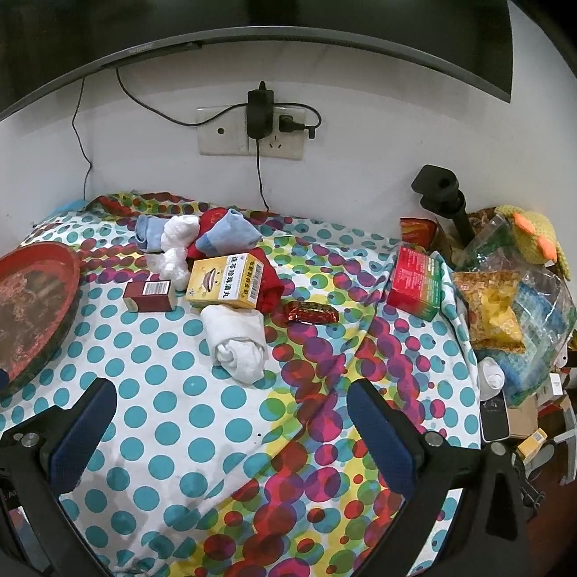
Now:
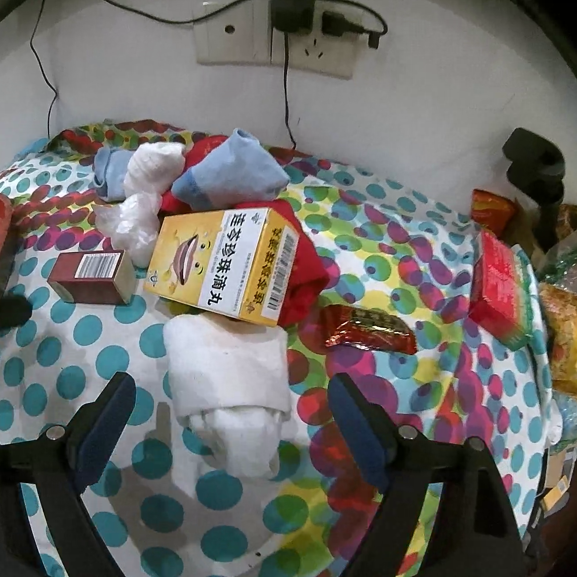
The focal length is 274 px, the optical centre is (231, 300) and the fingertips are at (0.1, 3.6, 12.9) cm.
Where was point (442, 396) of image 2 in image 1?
[358, 344]
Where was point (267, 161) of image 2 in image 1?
[249, 227]
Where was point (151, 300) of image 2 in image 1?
[187, 308]
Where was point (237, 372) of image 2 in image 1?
[239, 325]
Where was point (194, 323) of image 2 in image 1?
[216, 308]
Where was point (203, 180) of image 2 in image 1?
[214, 240]
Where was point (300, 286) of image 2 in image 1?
[268, 292]
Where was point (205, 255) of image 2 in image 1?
[220, 277]
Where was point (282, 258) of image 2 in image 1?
[255, 275]
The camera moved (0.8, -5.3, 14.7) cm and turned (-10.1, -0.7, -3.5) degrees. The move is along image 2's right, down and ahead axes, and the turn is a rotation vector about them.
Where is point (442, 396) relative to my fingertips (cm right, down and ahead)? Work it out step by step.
In image 1: (358, 344)
Lens distortion: too large to triangulate
Estimated depth ≈ 12.4 cm
Right of the camera ≈ 13.0 cm
Down from the camera ≈ 6.0 cm
From the fingertips = (right, down, depth) - fingertips = (13.0, 6.0, 12.4) - (0.1, 3.6, 12.9) = (12.9, 2.4, -0.5) cm
Between the fingers? no
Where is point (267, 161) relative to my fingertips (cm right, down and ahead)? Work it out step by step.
In image 1: (249, 227)
Lens distortion: too large to triangulate
Estimated depth ≈ 17.2 cm
Right of the camera ≈ 2.5 cm
Down from the camera ≈ -9.7 cm
From the fingertips = (right, down, depth) - fingertips = (2.5, -9.7, 17.2) - (0.1, 3.6, 12.9) = (2.4, -13.3, 4.3) cm
Between the fingers? no
